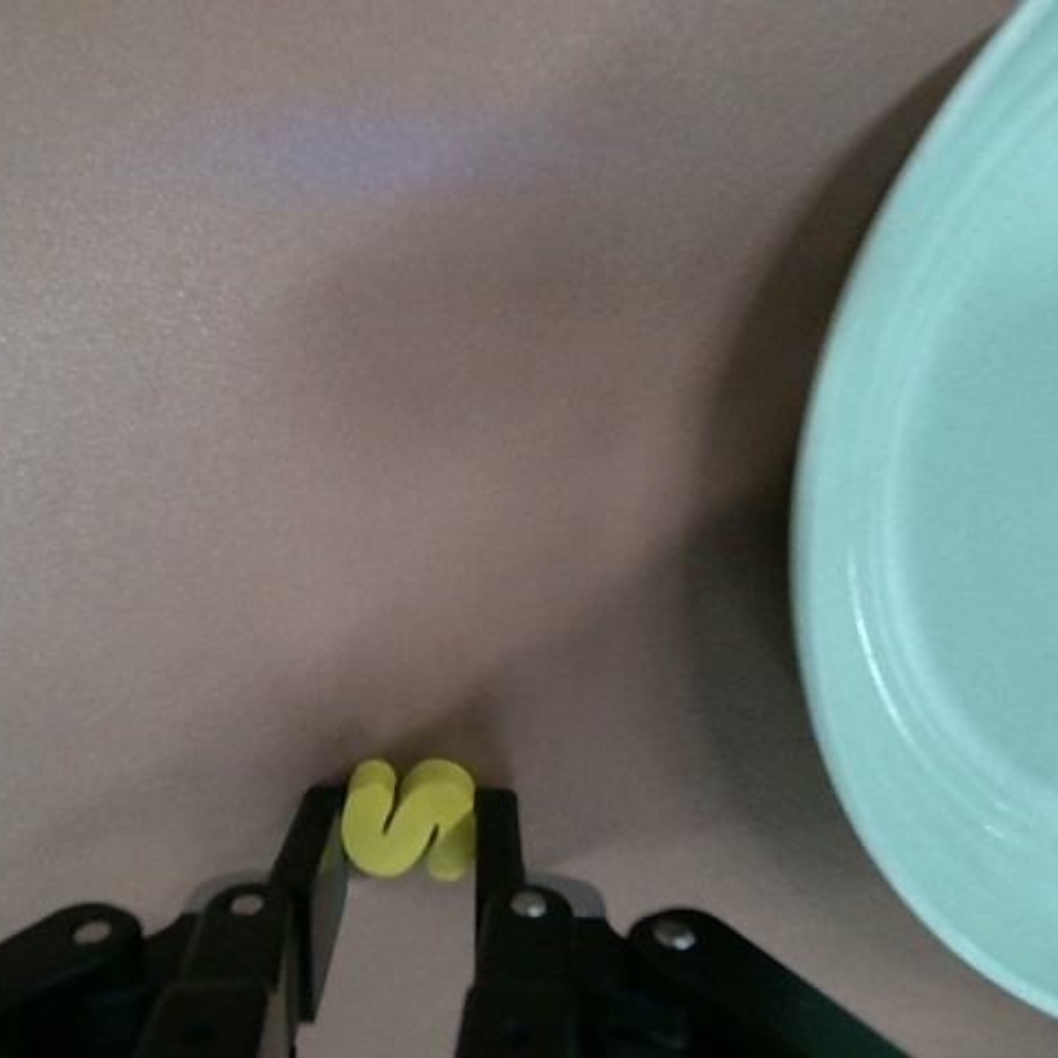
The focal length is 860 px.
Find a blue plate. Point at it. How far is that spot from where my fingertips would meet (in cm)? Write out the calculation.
Where the fingertips would meet: at (414, 843), depth ≈ 16.4 cm
Blue plate: at (981, 516), depth ≈ 13.9 cm
Ahead = object depth - fingertip depth = 13.9 - 16.4 = -2.5 cm
Right of the fingertips ≈ 9.5 cm
Down from the fingertips ≈ -6.2 cm
Straight-line distance = sqrt(ahead^2 + right^2 + down^2) = sqrt((-2.5)^2 + 9.5^2 + (-6.2)^2) = 11.6 cm
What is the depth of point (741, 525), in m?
0.143
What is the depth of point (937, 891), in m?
0.135
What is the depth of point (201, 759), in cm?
15.2
